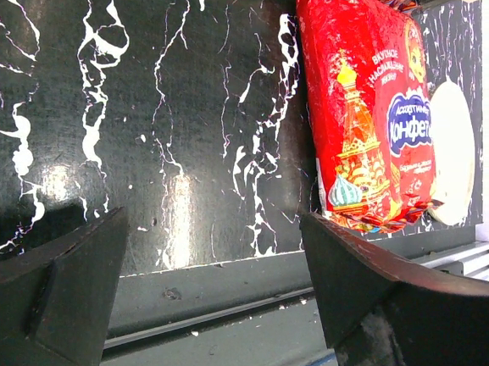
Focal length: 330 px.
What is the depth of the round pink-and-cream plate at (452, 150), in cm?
48.6
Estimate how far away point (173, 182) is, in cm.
21.0
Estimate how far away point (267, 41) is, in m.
0.264
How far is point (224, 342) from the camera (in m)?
0.232
